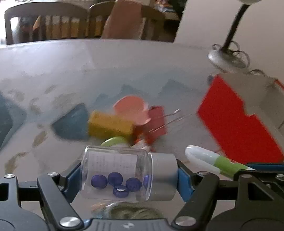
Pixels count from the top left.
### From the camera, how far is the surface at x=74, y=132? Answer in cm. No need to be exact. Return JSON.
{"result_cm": 32}

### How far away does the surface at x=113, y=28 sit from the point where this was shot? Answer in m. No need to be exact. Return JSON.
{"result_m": 1.01}

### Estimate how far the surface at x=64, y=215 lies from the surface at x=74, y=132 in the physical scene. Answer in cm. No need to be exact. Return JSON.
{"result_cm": 28}

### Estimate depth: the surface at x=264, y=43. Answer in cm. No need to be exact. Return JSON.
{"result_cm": 73}

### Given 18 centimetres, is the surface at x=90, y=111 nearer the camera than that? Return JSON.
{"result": false}

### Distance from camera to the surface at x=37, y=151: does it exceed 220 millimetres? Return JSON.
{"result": true}

